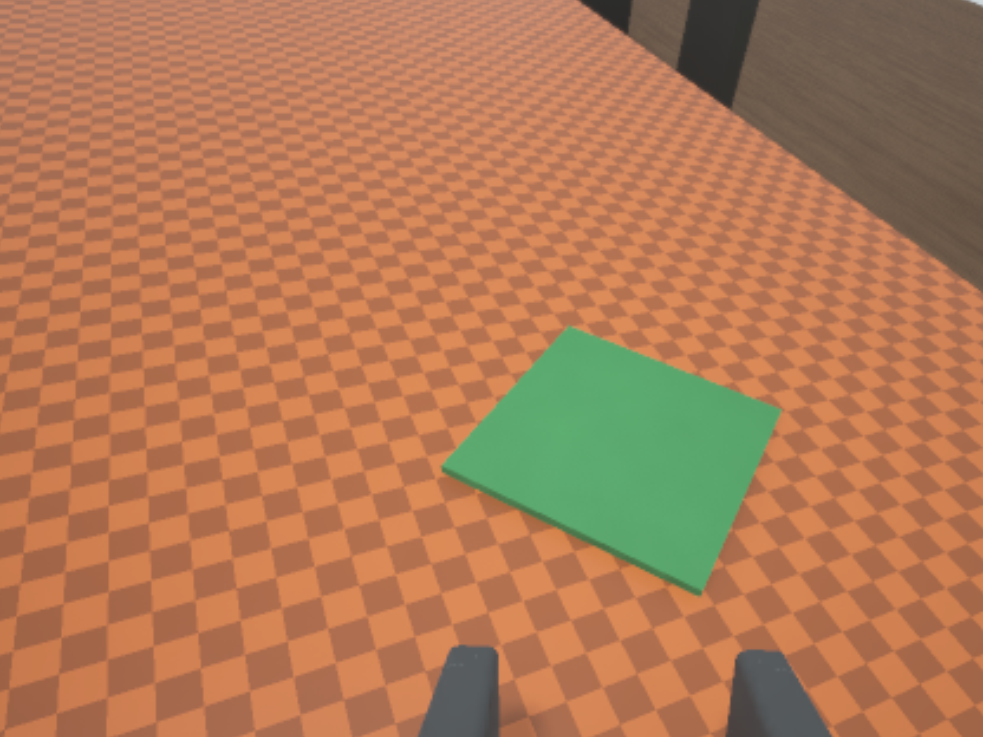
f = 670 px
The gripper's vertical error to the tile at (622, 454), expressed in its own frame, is 0.012 meters up.
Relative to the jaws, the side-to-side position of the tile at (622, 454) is 0.008 meters right.
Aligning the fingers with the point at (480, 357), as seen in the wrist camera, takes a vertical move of 0.032 meters up.
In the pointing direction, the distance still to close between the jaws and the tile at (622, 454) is 0.087 meters.
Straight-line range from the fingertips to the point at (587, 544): 0.062 meters.
